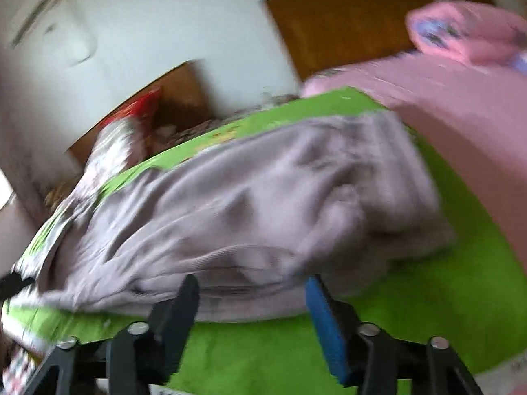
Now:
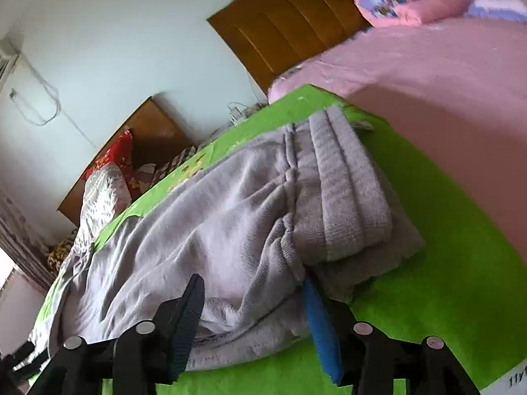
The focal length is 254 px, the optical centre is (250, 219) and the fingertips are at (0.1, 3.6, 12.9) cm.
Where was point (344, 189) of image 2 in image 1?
[402, 177]
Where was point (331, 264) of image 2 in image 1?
[381, 236]
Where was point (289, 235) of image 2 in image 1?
[358, 201]
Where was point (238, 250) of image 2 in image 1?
[296, 208]
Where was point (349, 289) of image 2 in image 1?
[387, 264]
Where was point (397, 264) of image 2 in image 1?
[432, 250]
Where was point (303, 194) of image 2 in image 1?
[367, 173]
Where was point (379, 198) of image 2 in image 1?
[433, 191]
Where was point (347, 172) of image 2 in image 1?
[404, 165]
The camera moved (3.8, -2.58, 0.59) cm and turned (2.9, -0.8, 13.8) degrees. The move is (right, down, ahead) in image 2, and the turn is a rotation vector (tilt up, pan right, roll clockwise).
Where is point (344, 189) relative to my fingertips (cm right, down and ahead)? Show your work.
Same point in image 1: (402, 177)
Lens distortion: too large to triangulate
Estimated depth ≈ 13.0 cm
Right of the camera ≈ 5.1 cm
Down from the camera ≈ -1.6 cm
Offset = (right, down, depth) - fingertips = (5.1, -1.6, 13.0) - (0.1, 3.6, 12.9) = (5.0, -5.2, 0.1) cm
Is that point where the fingertips would close? no
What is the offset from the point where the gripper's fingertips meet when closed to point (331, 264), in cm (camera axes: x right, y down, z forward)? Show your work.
Same point in image 1: (381, 236)
Lens distortion: too large to triangulate
Estimated depth ≈ 12.3 cm
Right of the camera ≈ 4.1 cm
Down from the camera ≈ 2.3 cm
Offset = (right, down, depth) - fingertips = (4.1, 2.3, 12.3) - (0.1, 3.6, 12.9) = (4.0, -1.3, -0.6) cm
Is that point where the fingertips would close? maybe
